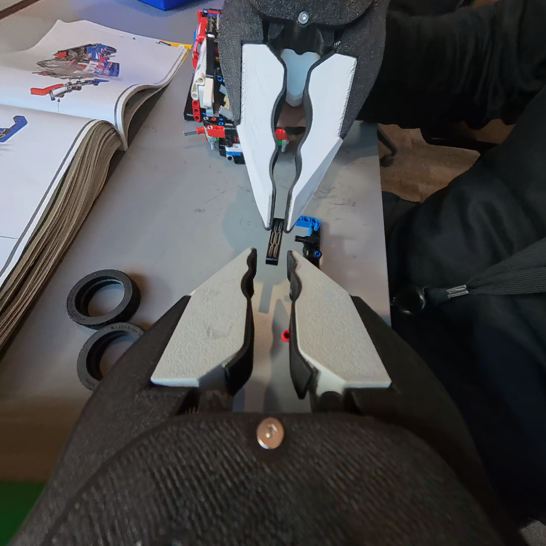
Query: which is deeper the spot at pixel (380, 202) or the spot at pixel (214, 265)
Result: the spot at pixel (380, 202)
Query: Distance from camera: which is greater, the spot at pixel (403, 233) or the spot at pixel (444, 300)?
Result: the spot at pixel (403, 233)
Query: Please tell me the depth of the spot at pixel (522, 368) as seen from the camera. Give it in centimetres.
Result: 16.0 cm
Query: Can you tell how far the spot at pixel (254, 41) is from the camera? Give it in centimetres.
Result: 12.8 cm
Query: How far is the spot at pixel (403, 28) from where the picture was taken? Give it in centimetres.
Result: 22.1 cm
